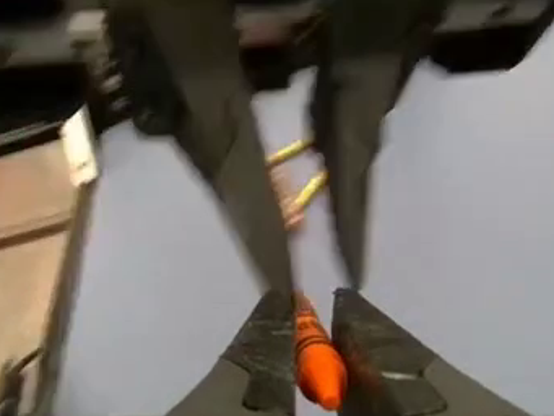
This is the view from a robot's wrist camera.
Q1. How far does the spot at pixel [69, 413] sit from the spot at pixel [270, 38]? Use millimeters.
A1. I'd say 322 mm.

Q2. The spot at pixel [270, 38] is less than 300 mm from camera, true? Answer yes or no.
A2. Yes.

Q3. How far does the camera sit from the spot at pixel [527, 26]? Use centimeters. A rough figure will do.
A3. Approximately 17 cm.

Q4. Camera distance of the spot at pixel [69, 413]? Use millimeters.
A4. It's 366 mm away.

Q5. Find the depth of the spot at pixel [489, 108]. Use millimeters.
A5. The spot at pixel [489, 108] sits about 513 mm away.

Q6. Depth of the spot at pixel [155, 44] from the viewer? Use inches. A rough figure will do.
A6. Estimated at 5 in.

